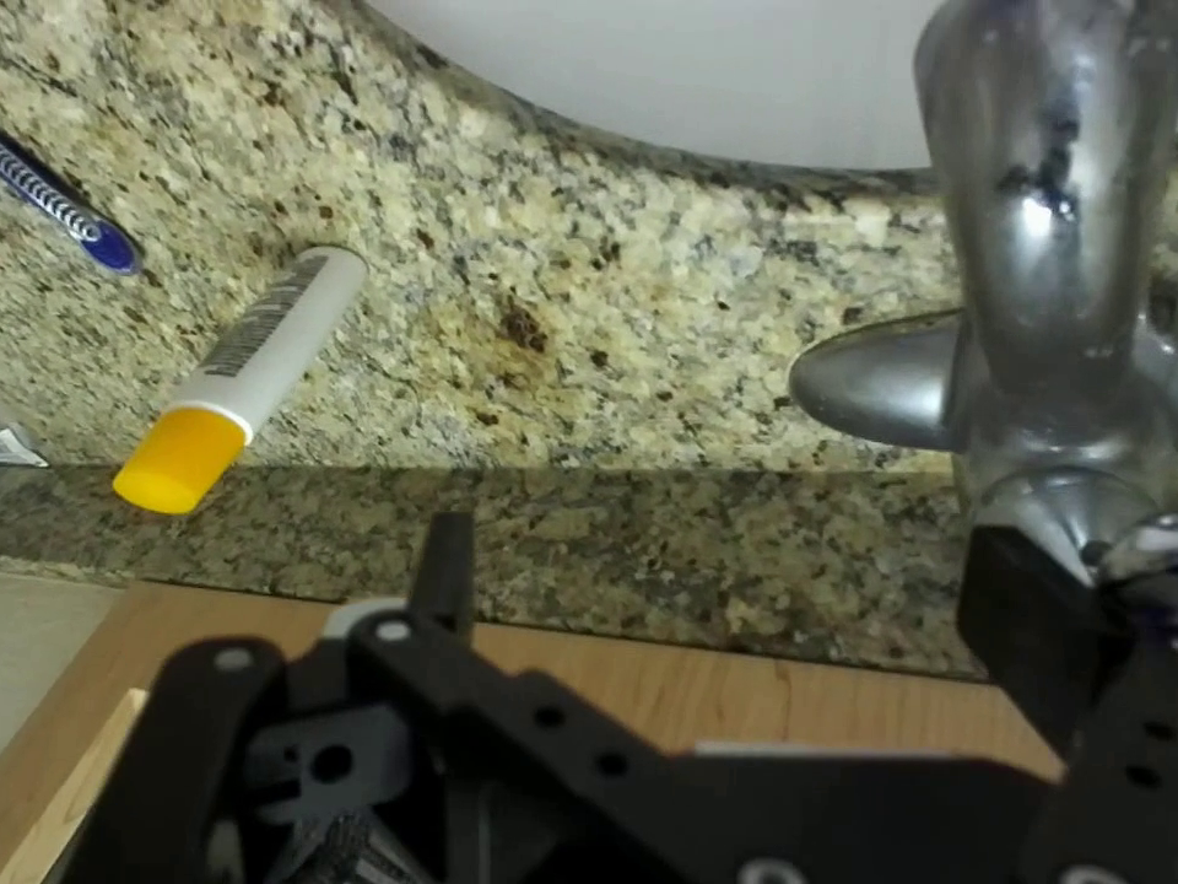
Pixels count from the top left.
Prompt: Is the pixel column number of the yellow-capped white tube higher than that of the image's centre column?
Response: no

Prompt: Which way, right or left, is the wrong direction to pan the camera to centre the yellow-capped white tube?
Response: right

